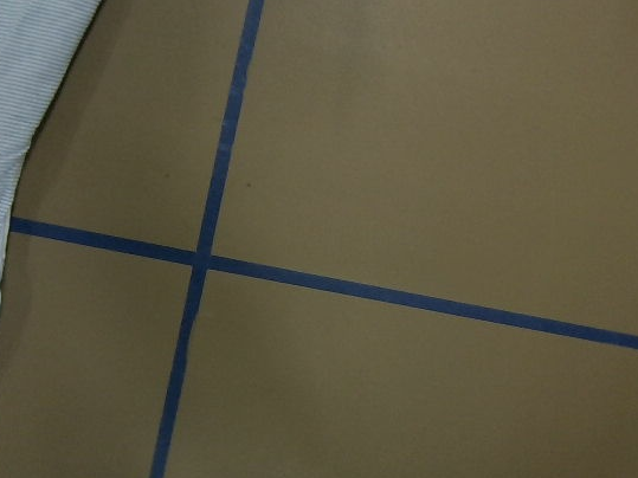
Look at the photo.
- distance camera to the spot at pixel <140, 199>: 36 centimeters
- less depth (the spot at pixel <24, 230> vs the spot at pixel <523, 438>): The spot at pixel <24, 230>
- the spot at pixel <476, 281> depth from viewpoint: 39 centimeters
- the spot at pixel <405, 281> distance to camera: 39 centimeters
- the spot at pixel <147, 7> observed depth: 35 centimeters
